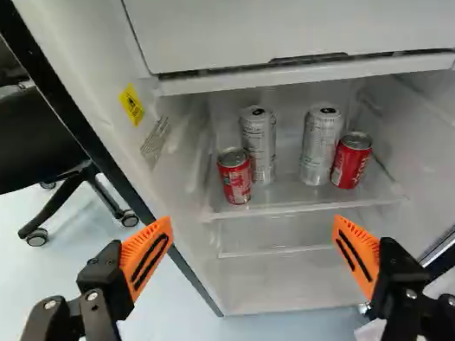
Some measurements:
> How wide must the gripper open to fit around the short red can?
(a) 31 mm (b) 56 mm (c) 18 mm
b
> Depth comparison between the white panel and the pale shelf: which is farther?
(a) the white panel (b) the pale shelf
b
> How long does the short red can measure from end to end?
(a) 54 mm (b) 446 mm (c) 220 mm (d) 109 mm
d
